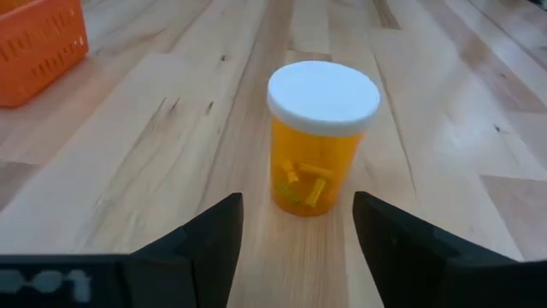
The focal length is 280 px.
1. Would moving right or moving left take the gripper toward the orange basket at (43, 28)?
Left
2. Work out the camera-relative left/right, up/down and forward/back move that takes the orange basket at (43, 28) to the spot where the white cap at (323, 95) is.
Right 0.184 m / down 0.069 m / back 0.095 m
